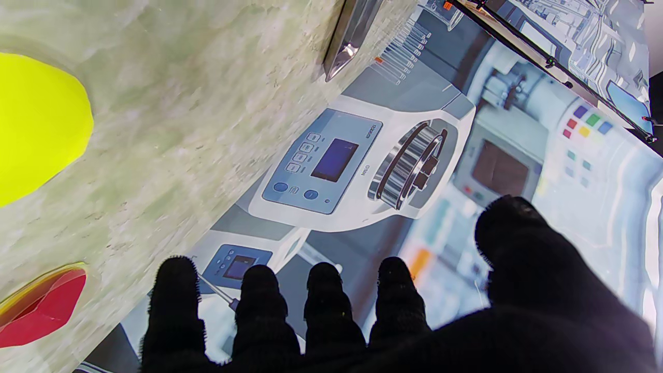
[request] At which pixel can you see the yellow disc, and how far away, in centimeters? (Use 'can't see it' if it's out of view.)
[reply] x=36, y=125, 12.9 centimeters
